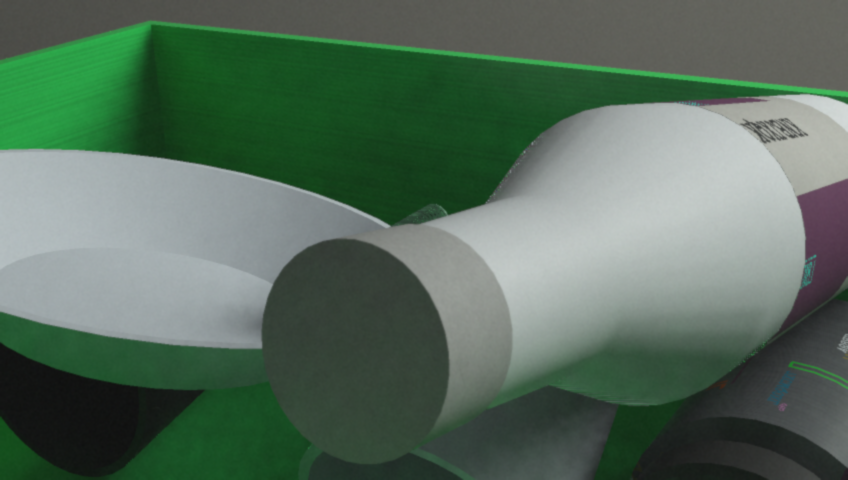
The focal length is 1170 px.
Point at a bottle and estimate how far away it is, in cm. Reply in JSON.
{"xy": [571, 274], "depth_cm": 17.6}
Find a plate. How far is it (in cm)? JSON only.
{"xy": [149, 264], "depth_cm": 34.7}
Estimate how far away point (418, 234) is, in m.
0.157
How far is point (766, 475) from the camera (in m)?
0.262
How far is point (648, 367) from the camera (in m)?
0.205
